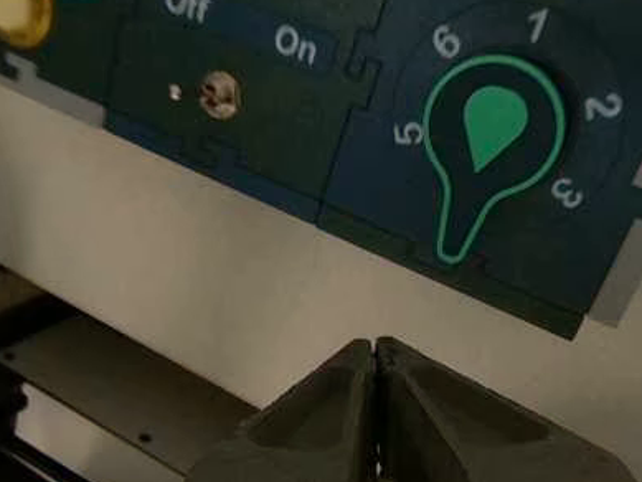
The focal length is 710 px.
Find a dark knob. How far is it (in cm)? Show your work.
Pixel: (492, 131)
Endpoints: (427, 102), (519, 192)
Apparent size = sqrt((519 - 427)**2 + (192 - 102)**2) = 129 px
Actual size ~ 3.8 cm
Distance = focal length * actual size / apparent size = 710 * 3.8 / 129 = 20.9 cm
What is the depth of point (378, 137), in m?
0.240
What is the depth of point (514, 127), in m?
0.203
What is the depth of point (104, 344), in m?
0.636
